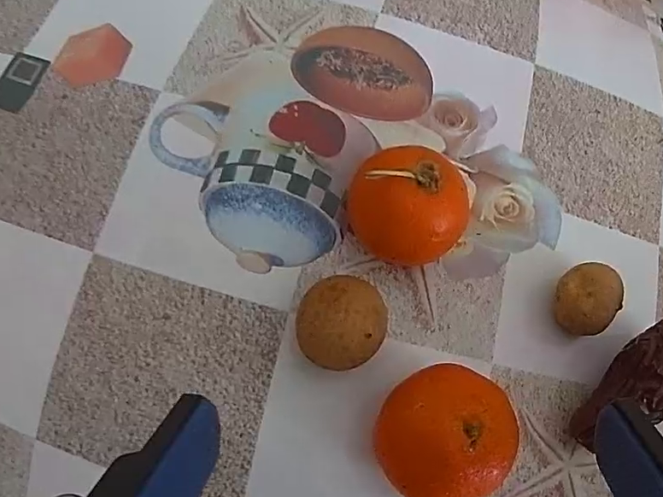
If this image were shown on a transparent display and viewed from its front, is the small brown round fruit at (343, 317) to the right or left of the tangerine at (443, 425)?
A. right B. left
B
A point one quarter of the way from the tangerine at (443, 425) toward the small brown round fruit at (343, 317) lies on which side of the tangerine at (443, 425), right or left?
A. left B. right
A
